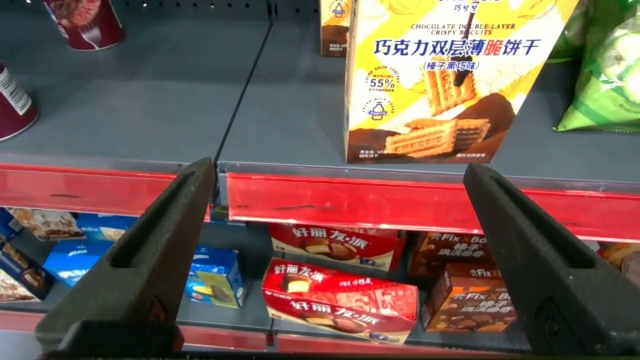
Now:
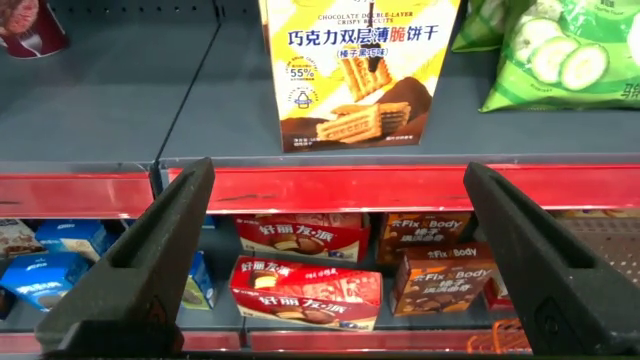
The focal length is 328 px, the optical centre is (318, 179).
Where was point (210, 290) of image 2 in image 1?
[240, 289]
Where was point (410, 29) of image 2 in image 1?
[508, 42]
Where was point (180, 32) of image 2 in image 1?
[232, 29]
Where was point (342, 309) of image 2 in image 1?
[375, 321]
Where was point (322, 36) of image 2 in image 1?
[411, 46]
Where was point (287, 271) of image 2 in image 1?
[321, 277]
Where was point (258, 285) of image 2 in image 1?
[291, 289]
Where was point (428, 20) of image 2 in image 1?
[530, 33]
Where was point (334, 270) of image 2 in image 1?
[369, 280]
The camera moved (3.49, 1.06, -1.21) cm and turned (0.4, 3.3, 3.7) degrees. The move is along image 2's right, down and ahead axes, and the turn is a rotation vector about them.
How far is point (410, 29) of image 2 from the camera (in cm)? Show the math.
Match in image 1: (508, 42)
Lens distortion: small
Without the rotation = (508, 42) rotated by (-0.4, -3.3, -3.7) degrees = (474, 38)
Parallax in x = 474 - 410 = 64 px
Pixels from centre = 474 - 318 = 156 px
Depth = (focal length × move right - pixels from centre × move ahead) / parallax = (328 × 3.49 - 156 × (-1.21)) / 64 = (1144.72 - (-188.76)) / 64 = 1333.48 / 64 = 20.8 cm
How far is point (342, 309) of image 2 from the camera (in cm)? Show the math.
Match in image 1: (375, 321)
Lens distortion: small
Without the rotation = (375, 321) rotated by (-0.4, -3.3, -3.7) degrees = (365, 319)
Parallax in x = 365 - 342 = 23 px
Pixels from centre = 365 - 318 = 47 px
Depth = (focal length × move right - pixels from centre × move ahead) / parallax = (328 × 3.49 - 47 × (-1.21)) / 23 = (1144.72 - (-56.87)) / 23 = 1201.59 / 23 = 52.2 cm
